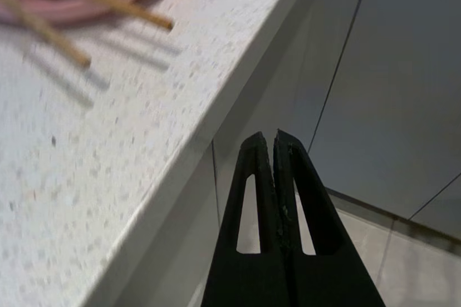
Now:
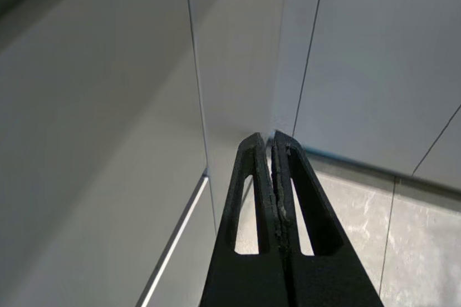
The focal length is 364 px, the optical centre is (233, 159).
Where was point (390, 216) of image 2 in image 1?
[385, 252]
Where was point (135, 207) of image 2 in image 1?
out of view
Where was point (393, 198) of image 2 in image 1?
[390, 234]
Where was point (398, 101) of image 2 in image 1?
[401, 162]
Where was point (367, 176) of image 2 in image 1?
[368, 210]
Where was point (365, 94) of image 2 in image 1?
[370, 152]
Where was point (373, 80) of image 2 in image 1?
[378, 143]
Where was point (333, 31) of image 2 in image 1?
[345, 100]
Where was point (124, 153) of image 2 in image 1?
[155, 288]
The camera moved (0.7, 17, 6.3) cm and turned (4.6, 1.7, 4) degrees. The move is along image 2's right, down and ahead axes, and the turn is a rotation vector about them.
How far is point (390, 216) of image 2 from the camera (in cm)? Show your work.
Same point in image 1: (385, 252)
Lens distortion: small
Without the rotation = (385, 252) rotated by (-4.6, -1.7, -4) degrees = (383, 272)
Disparity in y = 272 - 216 = 56 px
Pixels from centre = 272 - 159 = 113 px
Depth = (focal length * move down - pixels from centre * move ahead) / disparity = (364 * 17 - 113 * 6.3) / 56 = (6188 - 711.9) / 56 = 5476.1 / 56 = 97.8 cm
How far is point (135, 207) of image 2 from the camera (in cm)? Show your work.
Same point in image 1: out of view, so can't triangulate
Estimated depth ~ 33.8 cm
